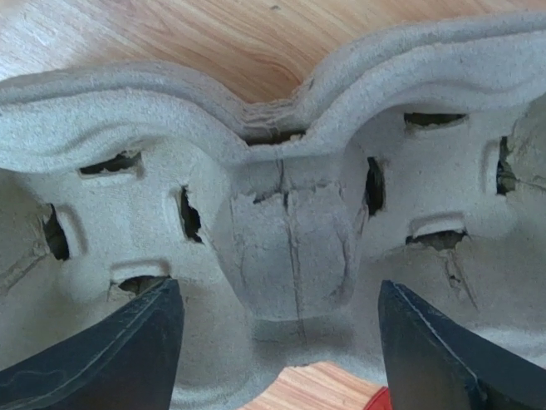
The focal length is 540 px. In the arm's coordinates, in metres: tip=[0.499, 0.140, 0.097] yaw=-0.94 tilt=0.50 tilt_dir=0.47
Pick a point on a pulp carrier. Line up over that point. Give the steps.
Pulp carrier: at (281, 231)
Where the gripper would land: (279, 290)
Offset right in the image ≈ 0.000 m
Offset up in the image ≈ 0.022 m
Image right, in the arm's axes = (cos(yaw), sin(yaw)) = (cos(-0.94), sin(-0.94)) = (0.590, -0.808)
Image up, in the arm's axes = (-sin(yaw), cos(yaw)) = (0.808, 0.590)
Move = offset right × image right + offset up × image up = 0.000 × (0.590, -0.808) + 0.022 × (0.808, 0.590) = (0.018, 0.013) m
New position = tip + move = (0.499, 0.140) + (0.018, 0.013) = (0.517, 0.153) m
Length of the move = √(0.018² + 0.013²) = 0.022 m
Already lined up (within 0.02 m)? 0.022 ≥ 0.02, so no
